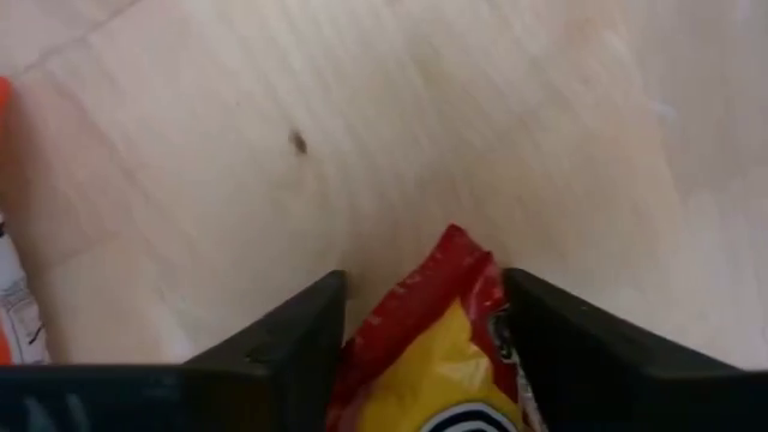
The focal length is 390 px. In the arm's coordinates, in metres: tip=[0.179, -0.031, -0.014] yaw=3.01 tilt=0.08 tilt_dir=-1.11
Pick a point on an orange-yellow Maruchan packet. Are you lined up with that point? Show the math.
Orange-yellow Maruchan packet: at (430, 379)
Going straight down, the gripper lands at: (422, 284)
Error right in the picture ≈ 0.001 m
Error up in the picture ≈ -0.007 m
Picture right, in the arm's axes = (cos(yaw), sin(yaw)) = (cos(3.01), sin(3.01)) = (-0.991, 0.131)
Picture up, in the arm's axes = (-sin(yaw), cos(yaw)) = (-0.131, -0.991)
Move = error right * picture right + error up * picture up = 0.001 * (-0.991, 0.131) + (-0.007) * (-0.131, -0.991) = (0.000, 0.007) m
Goal = tip + move = (0.179, -0.031) + (0.000, 0.007) = (0.179, -0.024) m
Distance to move = sqrt(0.000^2 + 0.007^2) = 0.007 m
Lined up (within 0.02 m)? 0.007 < 0.02, so yes
